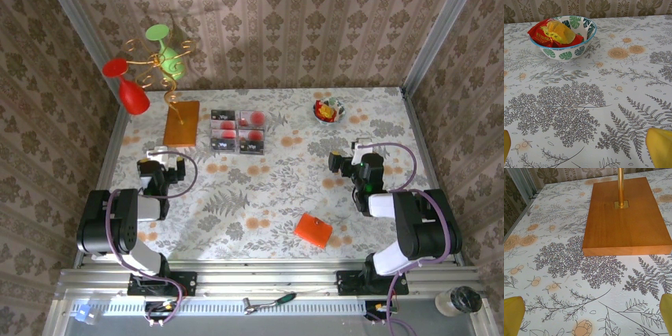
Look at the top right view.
Do the fingers need to come up or go down in the wrist cam's view to aim at the leaf-patterned ceramic bowl seen at column 568, row 52? Tell me briefly. Up, in its own frame.
Would moving the gripper 36 centimetres in its pointing direction leave it still before the leaf-patterned ceramic bowl seen at column 568, row 52? No
The leaf-patterned ceramic bowl seen at column 568, row 52, left or right of the fingertips, and how much? Answer in a sentence. I'd say 1.3 centimetres left.
